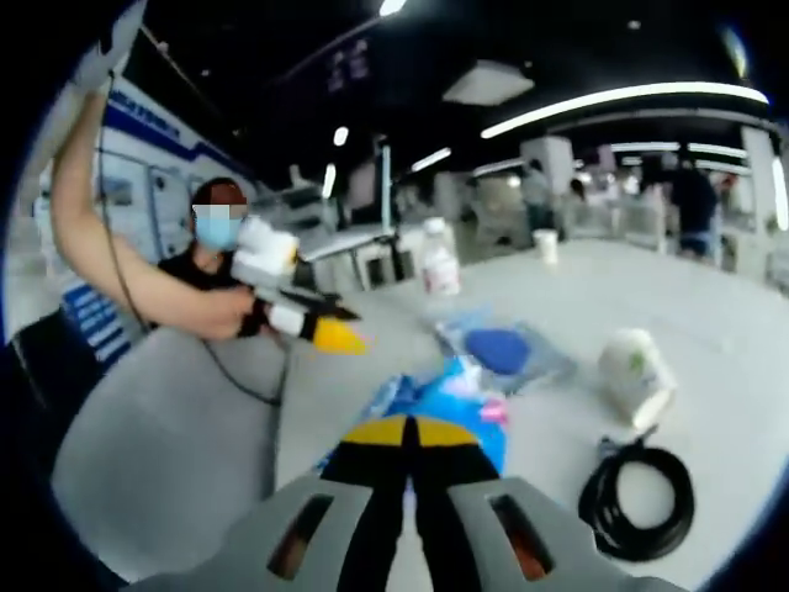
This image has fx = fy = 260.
Before the grasp: does the bottle seen at (x=439, y=258) fit within a 5 in grip aperture? -> yes
How much length does the bottle seen at (x=439, y=258) have? -> The estimate for the length of the bottle seen at (x=439, y=258) is 4.9 in.
Between the bottle seen at (x=439, y=258) and the cup seen at (x=546, y=239), which is nearer the lens? -> In this photo, of the cup seen at (x=546, y=239) and the bottle seen at (x=439, y=258), the one closer to the camera is the bottle.
